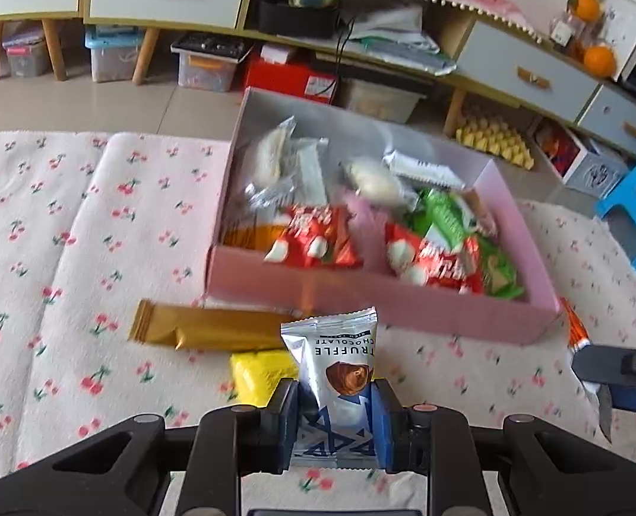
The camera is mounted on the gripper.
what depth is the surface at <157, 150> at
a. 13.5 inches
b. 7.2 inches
a
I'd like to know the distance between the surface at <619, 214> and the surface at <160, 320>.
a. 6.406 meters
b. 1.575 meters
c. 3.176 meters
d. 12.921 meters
b
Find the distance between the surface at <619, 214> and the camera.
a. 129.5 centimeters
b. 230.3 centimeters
a
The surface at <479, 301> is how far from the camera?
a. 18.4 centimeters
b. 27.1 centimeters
b
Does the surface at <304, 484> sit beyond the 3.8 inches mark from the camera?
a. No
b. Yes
b
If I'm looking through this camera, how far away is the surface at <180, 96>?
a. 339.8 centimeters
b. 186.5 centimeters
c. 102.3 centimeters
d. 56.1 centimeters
c
